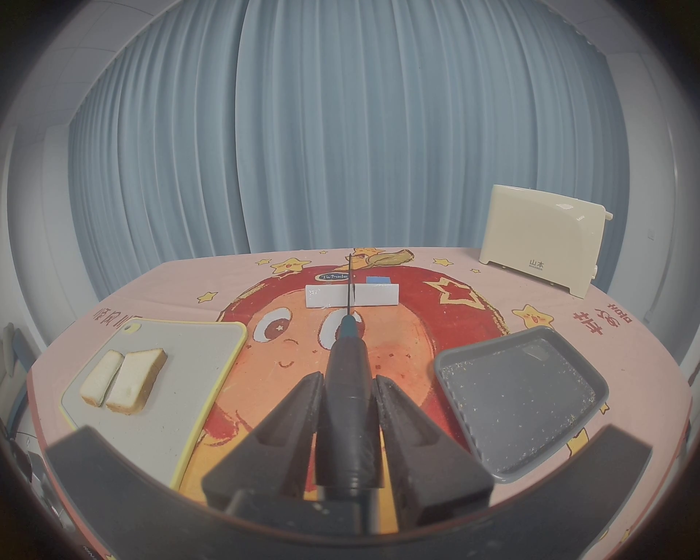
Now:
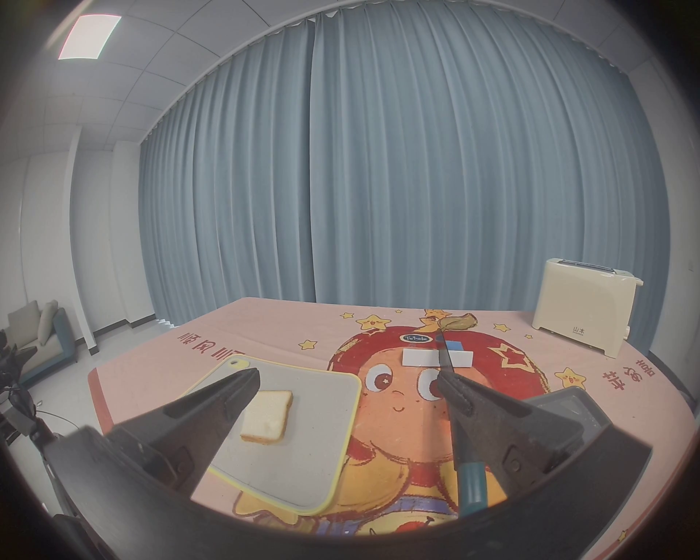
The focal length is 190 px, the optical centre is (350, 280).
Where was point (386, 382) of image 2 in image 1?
[280, 329]
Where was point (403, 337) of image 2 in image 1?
[318, 276]
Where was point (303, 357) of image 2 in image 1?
[196, 310]
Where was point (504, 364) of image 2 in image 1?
[444, 300]
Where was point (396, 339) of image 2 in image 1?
[310, 279]
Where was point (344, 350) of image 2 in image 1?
[244, 297]
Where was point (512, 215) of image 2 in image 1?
[459, 157]
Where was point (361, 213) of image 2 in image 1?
[293, 157]
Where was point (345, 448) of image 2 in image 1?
[203, 420]
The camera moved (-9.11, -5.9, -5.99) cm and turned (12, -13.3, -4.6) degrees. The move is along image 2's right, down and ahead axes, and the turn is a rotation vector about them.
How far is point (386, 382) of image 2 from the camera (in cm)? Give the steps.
Match in image 1: (280, 329)
Lens distortion: too large to triangulate
Depth by eye ~ 26.0 cm
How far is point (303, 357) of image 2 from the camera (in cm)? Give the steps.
Match in image 1: (196, 310)
Lens distortion: too large to triangulate
Depth by eye ~ 32.9 cm
